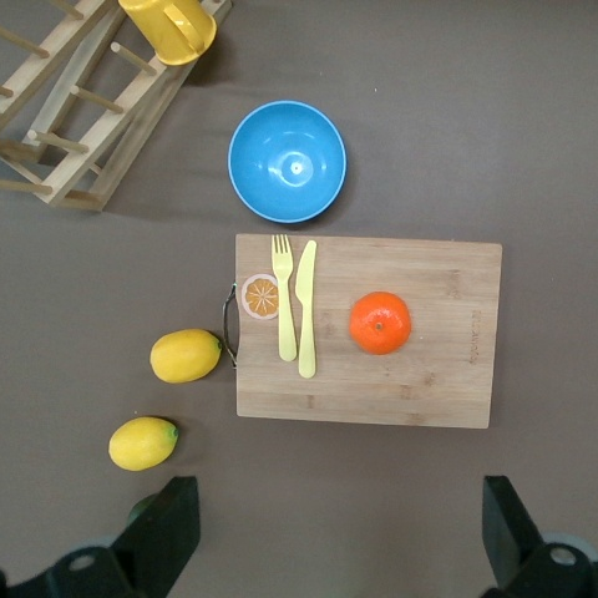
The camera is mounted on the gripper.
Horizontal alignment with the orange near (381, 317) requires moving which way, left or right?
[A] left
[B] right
B
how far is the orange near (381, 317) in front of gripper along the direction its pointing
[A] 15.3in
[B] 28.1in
A
